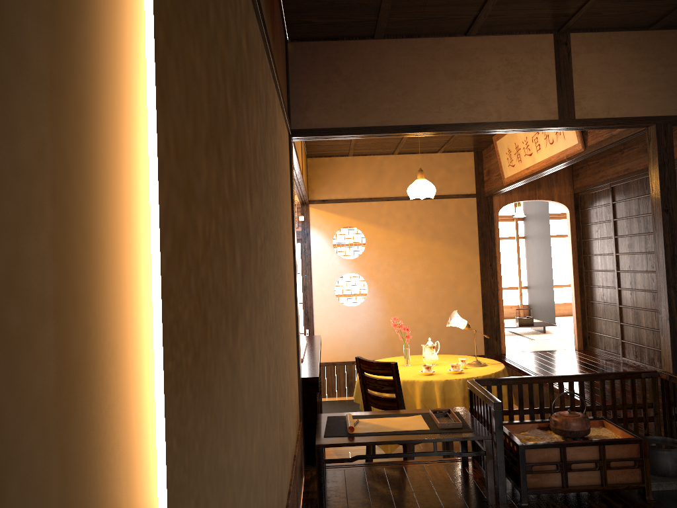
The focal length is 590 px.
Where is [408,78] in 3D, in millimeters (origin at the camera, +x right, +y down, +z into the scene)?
(430, -977, 3612)

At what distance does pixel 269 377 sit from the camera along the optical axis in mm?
1791

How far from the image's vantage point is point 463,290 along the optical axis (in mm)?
7450

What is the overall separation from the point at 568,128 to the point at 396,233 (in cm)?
392

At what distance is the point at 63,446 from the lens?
0.53 meters

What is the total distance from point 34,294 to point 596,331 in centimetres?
764

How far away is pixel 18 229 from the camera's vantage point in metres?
0.46

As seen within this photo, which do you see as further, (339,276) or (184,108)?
(339,276)

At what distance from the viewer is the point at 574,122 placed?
3.61 m

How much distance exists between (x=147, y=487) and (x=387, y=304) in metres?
6.71

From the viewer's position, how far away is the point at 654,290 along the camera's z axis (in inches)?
230

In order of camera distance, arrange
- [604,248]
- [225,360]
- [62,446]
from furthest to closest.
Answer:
1. [604,248]
2. [225,360]
3. [62,446]

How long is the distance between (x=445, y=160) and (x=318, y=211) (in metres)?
1.76

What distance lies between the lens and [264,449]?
1.59m

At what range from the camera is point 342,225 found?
7451 millimetres

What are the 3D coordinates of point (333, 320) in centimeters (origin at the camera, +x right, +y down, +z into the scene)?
(-6, 105, 739)

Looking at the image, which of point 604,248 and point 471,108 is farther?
point 604,248

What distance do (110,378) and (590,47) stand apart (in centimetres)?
375

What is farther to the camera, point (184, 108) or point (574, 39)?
point (574, 39)

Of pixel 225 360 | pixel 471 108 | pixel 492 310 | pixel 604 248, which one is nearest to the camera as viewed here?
pixel 225 360

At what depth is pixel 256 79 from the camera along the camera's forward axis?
5.79 feet

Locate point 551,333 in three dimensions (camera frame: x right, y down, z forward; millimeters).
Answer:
(3354, 1514, 9248)

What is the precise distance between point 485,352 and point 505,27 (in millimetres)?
4804
